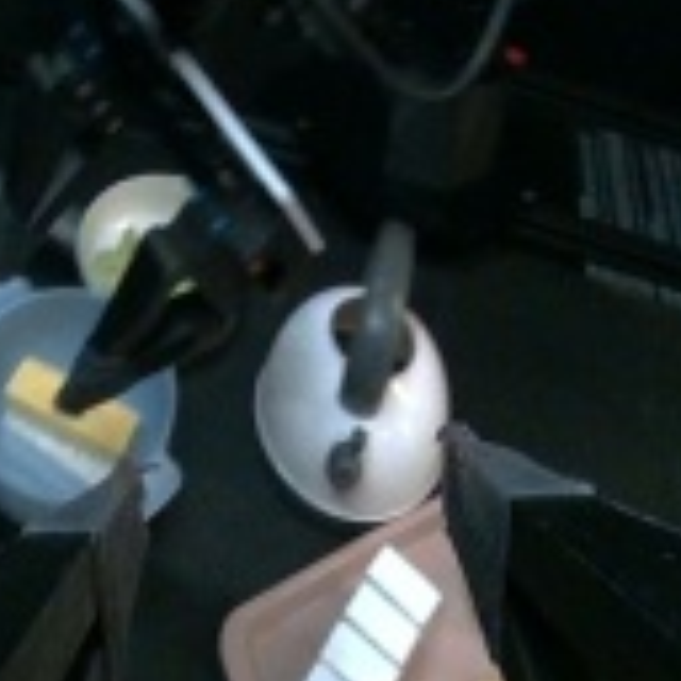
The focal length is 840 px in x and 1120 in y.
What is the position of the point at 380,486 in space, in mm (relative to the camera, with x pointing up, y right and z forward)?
(-65, 23, 494)

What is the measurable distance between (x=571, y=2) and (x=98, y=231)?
18.46 inches

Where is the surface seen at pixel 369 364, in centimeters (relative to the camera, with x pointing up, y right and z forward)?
(-1.0, 1.5, 45.8)

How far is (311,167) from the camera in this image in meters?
0.69

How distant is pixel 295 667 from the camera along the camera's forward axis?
45.1cm

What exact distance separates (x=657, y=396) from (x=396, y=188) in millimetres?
224

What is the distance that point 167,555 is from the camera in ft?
1.54

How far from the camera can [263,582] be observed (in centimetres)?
47.7

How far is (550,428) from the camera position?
23.27 inches

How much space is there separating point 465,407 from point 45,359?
0.920ft

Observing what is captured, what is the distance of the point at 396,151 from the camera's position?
652 mm

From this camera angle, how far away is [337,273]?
0.63 metres

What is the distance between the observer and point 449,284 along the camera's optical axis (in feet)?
2.12

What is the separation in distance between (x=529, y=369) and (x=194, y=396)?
9.61 inches

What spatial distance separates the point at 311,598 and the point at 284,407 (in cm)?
8.6

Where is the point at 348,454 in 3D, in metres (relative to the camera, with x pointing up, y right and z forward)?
(-0.047, 0.004, 0.464)

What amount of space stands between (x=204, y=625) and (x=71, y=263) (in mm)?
228

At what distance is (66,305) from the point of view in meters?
0.50
